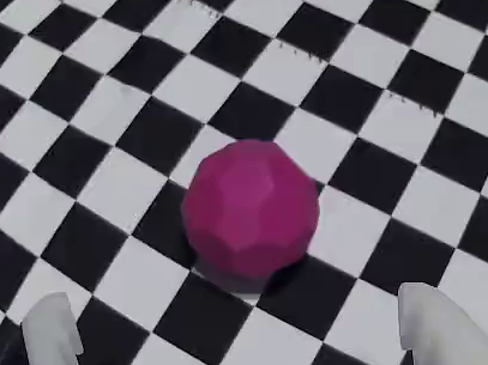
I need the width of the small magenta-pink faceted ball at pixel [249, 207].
roughly 0.03 meters
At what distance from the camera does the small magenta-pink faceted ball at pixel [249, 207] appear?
roughly 0.15 meters
